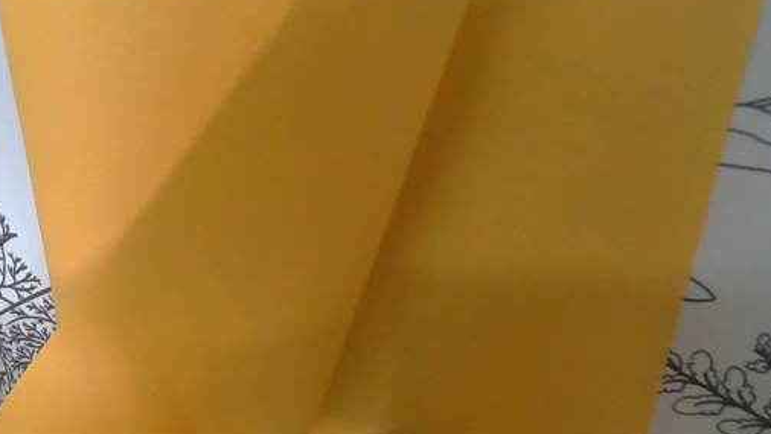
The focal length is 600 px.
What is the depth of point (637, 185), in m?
0.06
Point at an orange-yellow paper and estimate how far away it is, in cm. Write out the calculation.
Pixel: (261, 264)
Edges: (38, 205), (711, 188)
Span in the image = sqrt((711 - 38)^2 + (205 - 188)^2) = 673 px
Physical span ≈ 9.5 cm
Depth = focal length * physical span / span in the image = 600 * 9.5 / 673 = 8.5 cm
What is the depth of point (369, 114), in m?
0.07
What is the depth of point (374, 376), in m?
0.08
